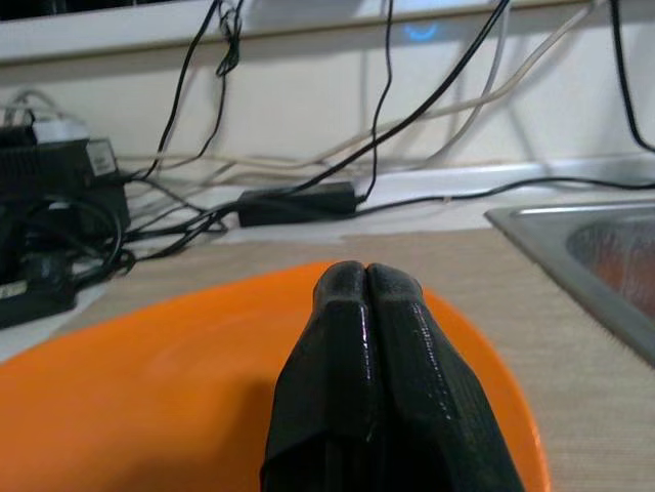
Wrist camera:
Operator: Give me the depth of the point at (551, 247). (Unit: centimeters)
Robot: 34.4 centimeters.
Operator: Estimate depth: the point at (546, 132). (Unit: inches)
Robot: 19.2 inches.
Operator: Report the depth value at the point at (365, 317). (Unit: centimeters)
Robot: 7.2 centimeters.
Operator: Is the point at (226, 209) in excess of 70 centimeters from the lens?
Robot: No.
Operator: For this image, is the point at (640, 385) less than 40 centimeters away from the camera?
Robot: Yes.
